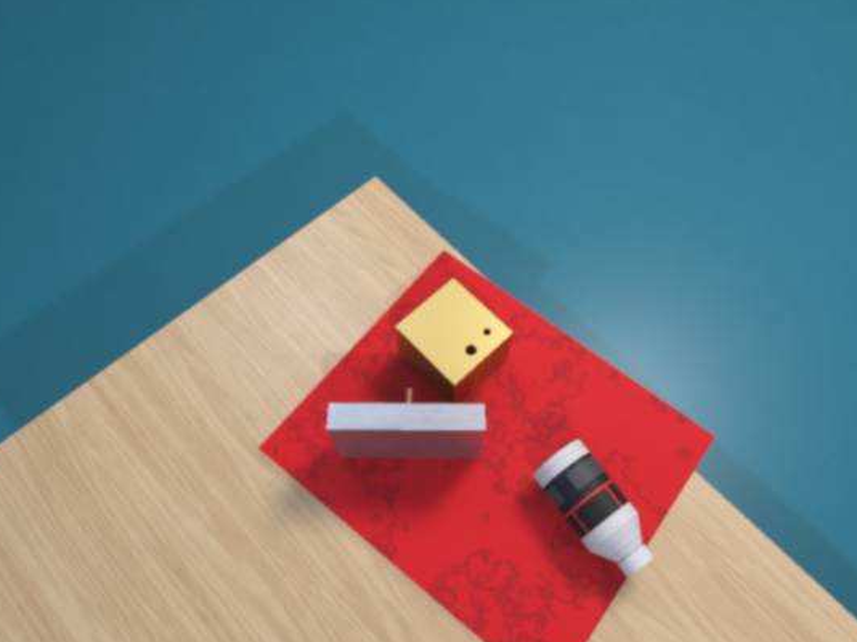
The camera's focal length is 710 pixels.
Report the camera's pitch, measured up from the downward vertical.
26°
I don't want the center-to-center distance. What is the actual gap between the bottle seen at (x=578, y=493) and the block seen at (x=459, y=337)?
10.4 cm
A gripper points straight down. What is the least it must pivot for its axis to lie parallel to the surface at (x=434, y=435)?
2°
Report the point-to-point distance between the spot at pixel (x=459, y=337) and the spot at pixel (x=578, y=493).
18.0 cm
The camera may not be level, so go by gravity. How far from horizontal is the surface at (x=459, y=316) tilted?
0°
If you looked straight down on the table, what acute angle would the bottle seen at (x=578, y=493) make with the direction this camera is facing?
32°
